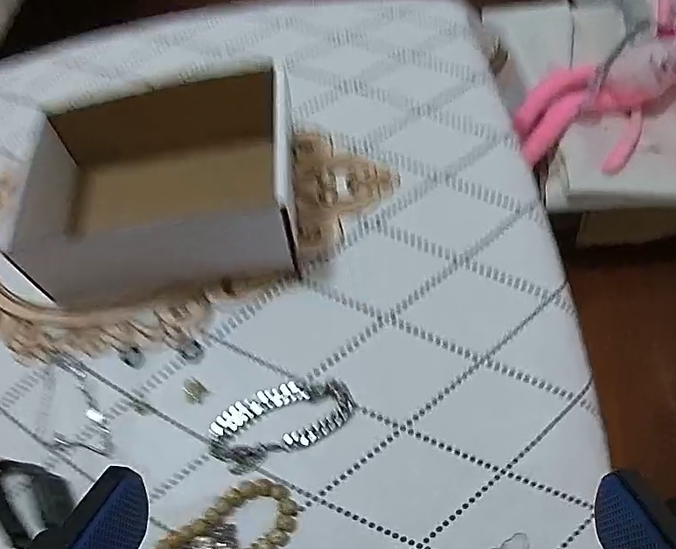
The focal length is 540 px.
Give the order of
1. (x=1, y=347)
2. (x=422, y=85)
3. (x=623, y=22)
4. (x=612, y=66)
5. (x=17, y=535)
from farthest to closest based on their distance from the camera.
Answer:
(x=623, y=22), (x=612, y=66), (x=422, y=85), (x=1, y=347), (x=17, y=535)

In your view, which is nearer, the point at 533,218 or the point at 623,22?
the point at 533,218

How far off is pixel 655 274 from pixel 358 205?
27.33 inches

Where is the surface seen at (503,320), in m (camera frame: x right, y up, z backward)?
(0.101, -0.027, -0.320)

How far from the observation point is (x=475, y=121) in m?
0.40

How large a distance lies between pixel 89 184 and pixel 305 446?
0.26 meters

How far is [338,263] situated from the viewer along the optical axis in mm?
344

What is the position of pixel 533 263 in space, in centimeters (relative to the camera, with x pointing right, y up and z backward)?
(12.7, 0.8, -33.7)

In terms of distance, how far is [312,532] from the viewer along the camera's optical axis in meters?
0.27

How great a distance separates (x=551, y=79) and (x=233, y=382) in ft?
2.19

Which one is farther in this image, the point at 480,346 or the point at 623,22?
the point at 623,22

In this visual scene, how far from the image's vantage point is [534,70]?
769 millimetres

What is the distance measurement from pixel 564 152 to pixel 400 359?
51.5cm

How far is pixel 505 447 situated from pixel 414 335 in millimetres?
85

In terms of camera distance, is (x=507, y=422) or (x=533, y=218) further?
(x=533, y=218)

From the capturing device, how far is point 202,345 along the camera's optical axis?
1.053 feet

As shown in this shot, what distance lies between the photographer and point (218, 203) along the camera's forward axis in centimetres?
36.5

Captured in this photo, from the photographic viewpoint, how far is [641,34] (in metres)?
0.70

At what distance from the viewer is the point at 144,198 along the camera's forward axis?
374mm

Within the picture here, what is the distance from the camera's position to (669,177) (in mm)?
668

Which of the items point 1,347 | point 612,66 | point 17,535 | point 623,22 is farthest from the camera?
point 623,22

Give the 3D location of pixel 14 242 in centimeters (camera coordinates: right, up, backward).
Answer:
(-19.7, 2.3, -28.6)

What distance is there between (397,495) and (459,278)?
13.9 cm
